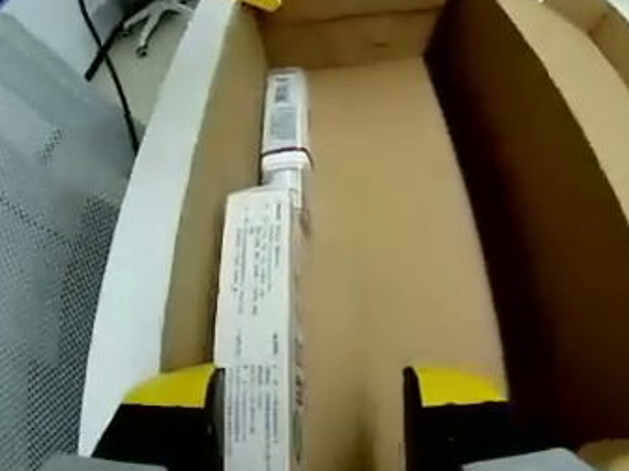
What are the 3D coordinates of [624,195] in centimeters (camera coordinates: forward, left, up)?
(11.0, -11.3, 1.1)

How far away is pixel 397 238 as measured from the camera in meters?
0.21

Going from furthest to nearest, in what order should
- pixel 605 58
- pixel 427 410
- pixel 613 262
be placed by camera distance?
pixel 605 58
pixel 613 262
pixel 427 410

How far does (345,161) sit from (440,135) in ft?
0.21

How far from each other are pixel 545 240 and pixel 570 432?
0.09m

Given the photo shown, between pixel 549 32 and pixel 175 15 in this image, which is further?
pixel 175 15

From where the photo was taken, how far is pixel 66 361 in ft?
0.77

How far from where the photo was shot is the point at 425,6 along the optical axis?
9.35 inches

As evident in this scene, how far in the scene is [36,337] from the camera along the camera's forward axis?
22.1cm

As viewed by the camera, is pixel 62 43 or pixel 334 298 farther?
pixel 62 43

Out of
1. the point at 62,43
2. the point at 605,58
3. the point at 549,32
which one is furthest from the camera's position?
the point at 62,43

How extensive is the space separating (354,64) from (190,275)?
0.22 m

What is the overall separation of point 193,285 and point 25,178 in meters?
0.21

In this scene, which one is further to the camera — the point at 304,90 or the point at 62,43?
the point at 62,43

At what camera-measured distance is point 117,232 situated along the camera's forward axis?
247mm

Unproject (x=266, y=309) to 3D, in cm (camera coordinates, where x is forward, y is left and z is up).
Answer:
(13.8, 1.7, -2.6)

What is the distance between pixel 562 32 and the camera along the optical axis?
0.20 m

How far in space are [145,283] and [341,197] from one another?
0.427 ft

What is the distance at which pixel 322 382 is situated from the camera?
180 mm

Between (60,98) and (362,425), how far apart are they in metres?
0.30

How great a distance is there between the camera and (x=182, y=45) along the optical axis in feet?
1.16

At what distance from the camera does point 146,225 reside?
247mm

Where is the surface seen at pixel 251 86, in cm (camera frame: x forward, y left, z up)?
(22.6, 3.8, 9.0)
